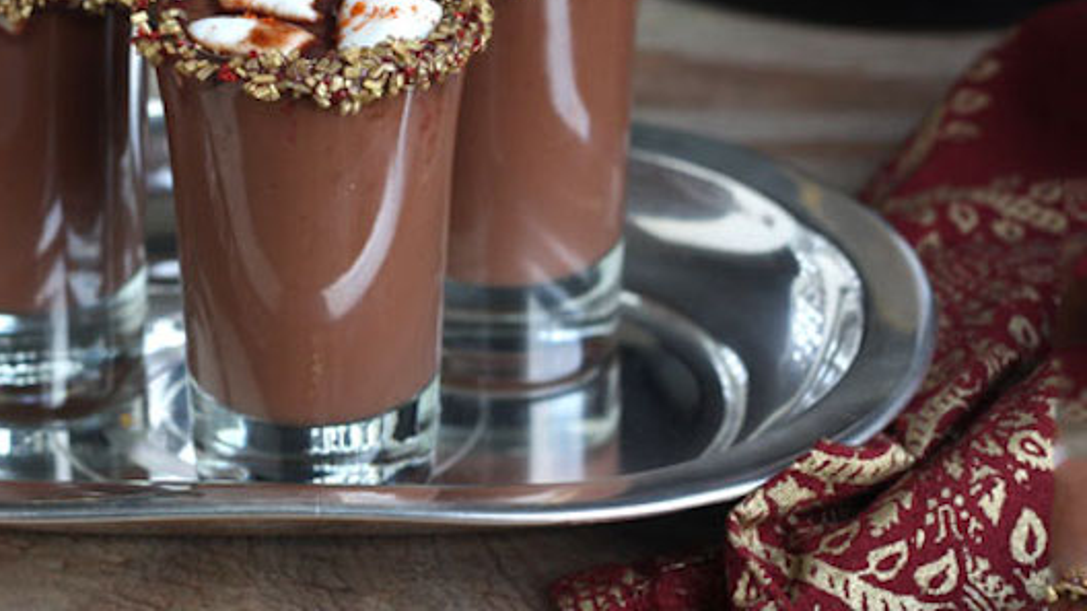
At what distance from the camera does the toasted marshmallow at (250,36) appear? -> 452 mm.
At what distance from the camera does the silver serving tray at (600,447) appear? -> 507 mm.
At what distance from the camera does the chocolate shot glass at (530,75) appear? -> 497 mm.
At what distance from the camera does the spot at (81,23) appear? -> 481 mm.
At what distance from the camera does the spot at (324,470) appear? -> 481 mm.
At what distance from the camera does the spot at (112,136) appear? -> 495 mm.
